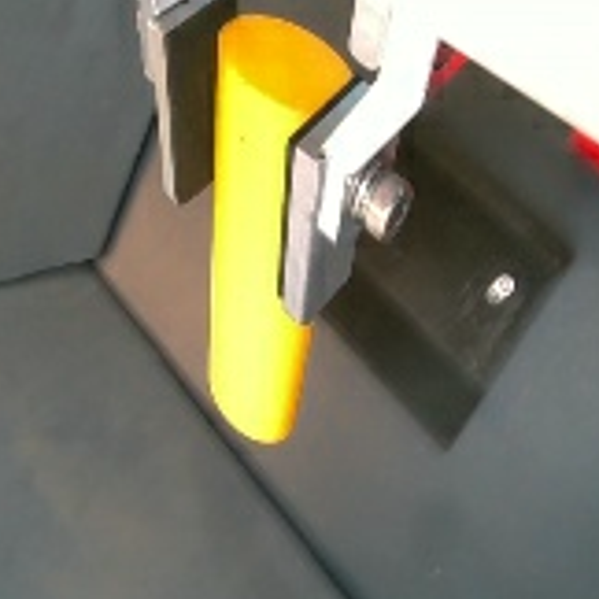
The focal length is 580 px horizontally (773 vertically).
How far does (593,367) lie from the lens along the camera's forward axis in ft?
1.149

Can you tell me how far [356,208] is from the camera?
0.109 m

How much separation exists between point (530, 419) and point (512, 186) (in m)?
0.106

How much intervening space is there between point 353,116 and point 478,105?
28.6cm

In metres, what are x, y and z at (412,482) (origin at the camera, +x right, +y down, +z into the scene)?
(0.075, 0.093, 0.396)

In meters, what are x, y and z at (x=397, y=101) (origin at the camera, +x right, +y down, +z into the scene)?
(0.016, -0.025, 0.101)

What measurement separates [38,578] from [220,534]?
0.134 m

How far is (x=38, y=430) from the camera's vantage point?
0.434 meters

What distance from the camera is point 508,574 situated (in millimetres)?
374

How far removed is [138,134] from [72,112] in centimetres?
5.3

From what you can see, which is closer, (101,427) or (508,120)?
(508,120)

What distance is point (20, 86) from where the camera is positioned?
16.69 inches

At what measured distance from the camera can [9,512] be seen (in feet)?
1.336

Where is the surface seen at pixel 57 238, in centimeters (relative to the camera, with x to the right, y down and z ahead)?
(-20.7, -4.0, 47.4)

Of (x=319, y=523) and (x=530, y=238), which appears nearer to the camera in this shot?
(x=530, y=238)

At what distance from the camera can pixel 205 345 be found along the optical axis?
1.500ft

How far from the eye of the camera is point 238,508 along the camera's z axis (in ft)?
1.396

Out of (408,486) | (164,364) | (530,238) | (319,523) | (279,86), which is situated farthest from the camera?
(164,364)

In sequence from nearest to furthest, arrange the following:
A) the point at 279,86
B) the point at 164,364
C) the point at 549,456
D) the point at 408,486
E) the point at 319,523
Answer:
1. the point at 279,86
2. the point at 549,456
3. the point at 408,486
4. the point at 319,523
5. the point at 164,364

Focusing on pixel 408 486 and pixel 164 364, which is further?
pixel 164 364

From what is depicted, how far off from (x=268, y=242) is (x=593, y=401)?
0.918 feet

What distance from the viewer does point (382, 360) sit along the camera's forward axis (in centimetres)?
36.6

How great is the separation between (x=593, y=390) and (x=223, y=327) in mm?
267
